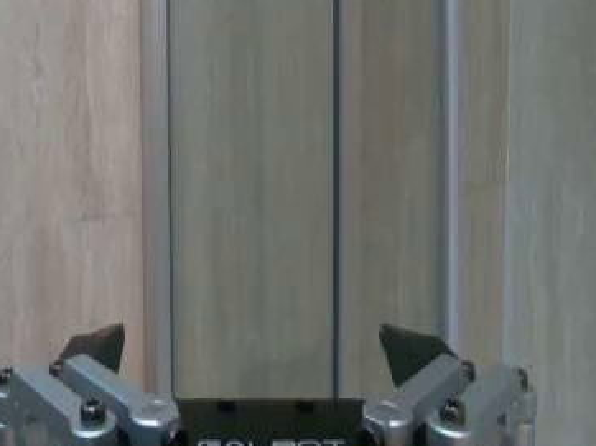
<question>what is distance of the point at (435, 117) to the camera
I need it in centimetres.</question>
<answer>41.0</answer>
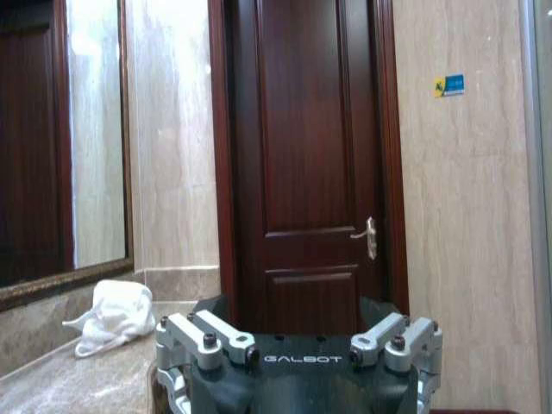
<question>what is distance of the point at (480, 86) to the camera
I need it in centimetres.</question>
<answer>118.0</answer>
